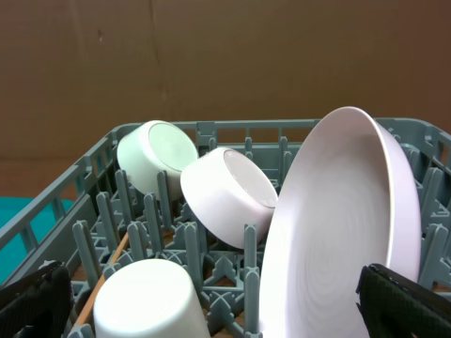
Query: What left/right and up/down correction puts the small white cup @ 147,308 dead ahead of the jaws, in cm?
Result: Left 3.4 cm; down 5.8 cm.
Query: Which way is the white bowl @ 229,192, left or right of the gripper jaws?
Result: Right.
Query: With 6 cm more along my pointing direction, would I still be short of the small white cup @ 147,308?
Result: No.
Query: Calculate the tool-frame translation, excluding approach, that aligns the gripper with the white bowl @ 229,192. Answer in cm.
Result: Right 1.3 cm; down 7.0 cm.
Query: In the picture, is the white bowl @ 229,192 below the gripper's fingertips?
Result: No.
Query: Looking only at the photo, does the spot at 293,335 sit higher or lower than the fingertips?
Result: Lower.
